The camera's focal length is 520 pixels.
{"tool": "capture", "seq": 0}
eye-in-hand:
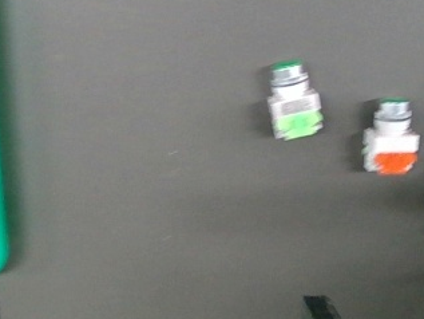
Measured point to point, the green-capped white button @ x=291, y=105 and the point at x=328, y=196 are 4.2 inches apart.
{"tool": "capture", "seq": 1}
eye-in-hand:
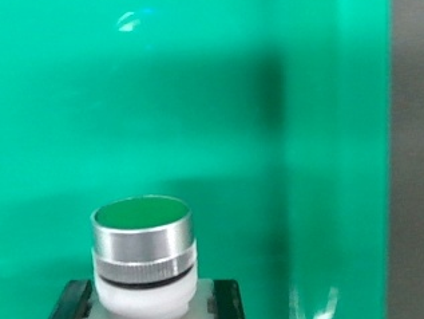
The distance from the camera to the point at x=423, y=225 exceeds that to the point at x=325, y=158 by 1.4 inches.
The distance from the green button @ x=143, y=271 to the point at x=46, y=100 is 2.9 inches.
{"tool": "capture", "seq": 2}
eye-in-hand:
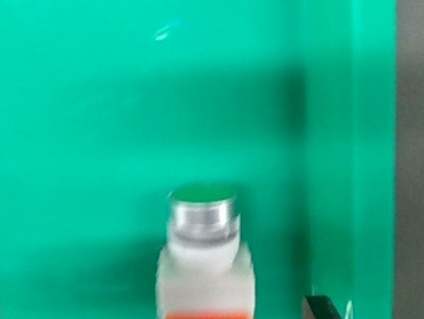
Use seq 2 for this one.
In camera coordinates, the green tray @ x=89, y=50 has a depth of 7.8 inches.
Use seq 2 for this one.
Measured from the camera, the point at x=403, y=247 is 9.1 inches away.
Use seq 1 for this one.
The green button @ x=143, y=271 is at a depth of 5.2 inches.
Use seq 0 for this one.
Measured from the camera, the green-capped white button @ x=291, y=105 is 17.2 inches away.
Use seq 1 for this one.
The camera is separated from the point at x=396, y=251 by 8.1 inches.
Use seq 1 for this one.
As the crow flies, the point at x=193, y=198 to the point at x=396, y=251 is 3.3 inches.
